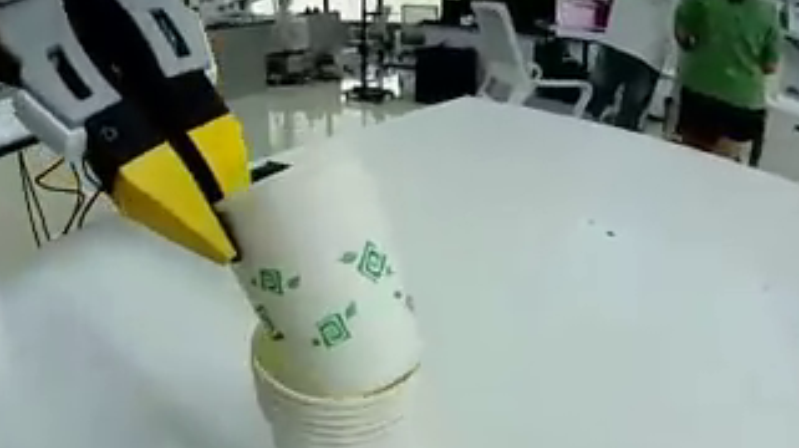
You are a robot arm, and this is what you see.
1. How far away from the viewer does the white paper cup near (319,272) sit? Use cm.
17.9
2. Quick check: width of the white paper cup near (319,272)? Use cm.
5.6
